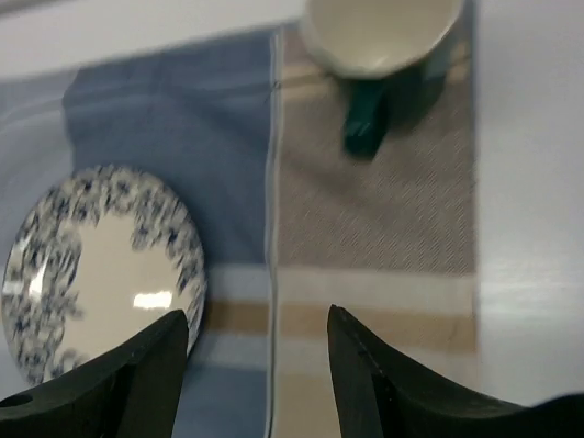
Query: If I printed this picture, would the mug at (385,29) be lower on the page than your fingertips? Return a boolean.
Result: False.
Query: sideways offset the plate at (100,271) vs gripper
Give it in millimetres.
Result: It's 148mm left.
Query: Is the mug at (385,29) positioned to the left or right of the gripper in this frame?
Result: Right, that's it.
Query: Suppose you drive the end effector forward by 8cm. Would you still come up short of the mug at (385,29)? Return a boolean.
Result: true
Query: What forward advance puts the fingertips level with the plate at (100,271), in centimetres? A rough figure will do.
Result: 16cm more.
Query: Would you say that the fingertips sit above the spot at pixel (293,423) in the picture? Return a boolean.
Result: True.
